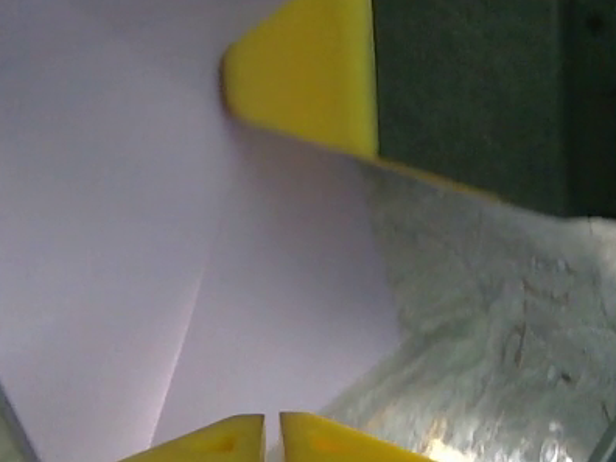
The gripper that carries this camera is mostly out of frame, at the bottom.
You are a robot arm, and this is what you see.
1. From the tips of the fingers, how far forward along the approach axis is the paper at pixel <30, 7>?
~44 mm
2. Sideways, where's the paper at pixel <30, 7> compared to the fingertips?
Left 43 mm
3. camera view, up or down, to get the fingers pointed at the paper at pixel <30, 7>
Up
